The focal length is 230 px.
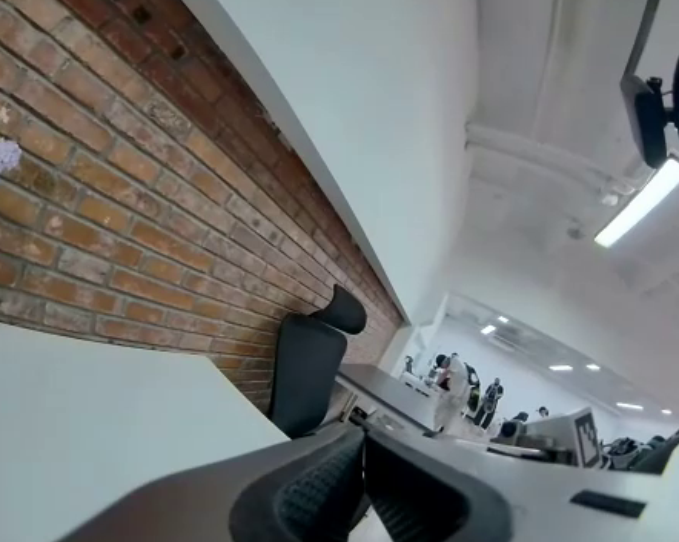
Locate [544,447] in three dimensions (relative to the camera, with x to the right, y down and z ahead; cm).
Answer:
(17.4, 14.4, 11.6)

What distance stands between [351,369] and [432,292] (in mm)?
1978

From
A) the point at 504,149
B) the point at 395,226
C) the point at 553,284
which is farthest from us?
the point at 553,284

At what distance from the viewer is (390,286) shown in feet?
5.367

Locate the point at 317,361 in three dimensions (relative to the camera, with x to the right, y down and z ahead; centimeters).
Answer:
(-11.1, 42.2, 103.4)

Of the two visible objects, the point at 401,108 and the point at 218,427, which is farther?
the point at 401,108

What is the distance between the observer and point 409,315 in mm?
2571

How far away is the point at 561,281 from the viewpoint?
100.69 inches

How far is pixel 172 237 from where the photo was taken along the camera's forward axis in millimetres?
539

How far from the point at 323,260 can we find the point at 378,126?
1.994 ft

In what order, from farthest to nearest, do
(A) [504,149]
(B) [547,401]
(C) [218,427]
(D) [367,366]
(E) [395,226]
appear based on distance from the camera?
1. (B) [547,401]
2. (D) [367,366]
3. (A) [504,149]
4. (E) [395,226]
5. (C) [218,427]

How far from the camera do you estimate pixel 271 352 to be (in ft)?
3.321

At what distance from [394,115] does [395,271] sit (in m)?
0.949

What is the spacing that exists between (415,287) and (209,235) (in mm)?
1984

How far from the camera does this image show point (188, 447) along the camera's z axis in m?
0.314

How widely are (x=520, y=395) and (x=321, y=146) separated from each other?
19.847 feet

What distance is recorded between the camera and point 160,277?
0.538 meters

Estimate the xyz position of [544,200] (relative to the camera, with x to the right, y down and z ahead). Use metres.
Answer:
(2.239, -0.899, 2.049)

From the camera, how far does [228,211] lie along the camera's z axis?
2.122ft

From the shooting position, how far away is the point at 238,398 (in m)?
0.563

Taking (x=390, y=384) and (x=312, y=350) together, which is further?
(x=390, y=384)

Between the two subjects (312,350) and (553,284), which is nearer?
(312,350)

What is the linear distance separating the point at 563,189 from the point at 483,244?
1497 millimetres
